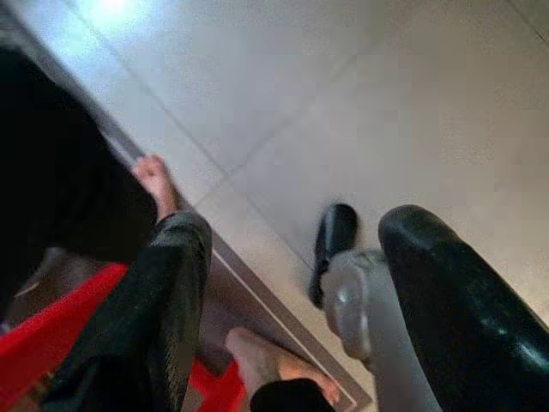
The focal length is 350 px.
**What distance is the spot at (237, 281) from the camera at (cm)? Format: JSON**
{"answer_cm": 67.8}

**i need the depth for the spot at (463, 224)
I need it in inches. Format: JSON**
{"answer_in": 25.4}

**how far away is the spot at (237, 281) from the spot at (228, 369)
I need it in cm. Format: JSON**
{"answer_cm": 17.6}

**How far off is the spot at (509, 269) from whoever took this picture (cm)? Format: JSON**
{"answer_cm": 64.7}

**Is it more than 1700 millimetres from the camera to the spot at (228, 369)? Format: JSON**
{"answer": false}

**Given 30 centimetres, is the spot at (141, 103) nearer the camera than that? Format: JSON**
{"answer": false}

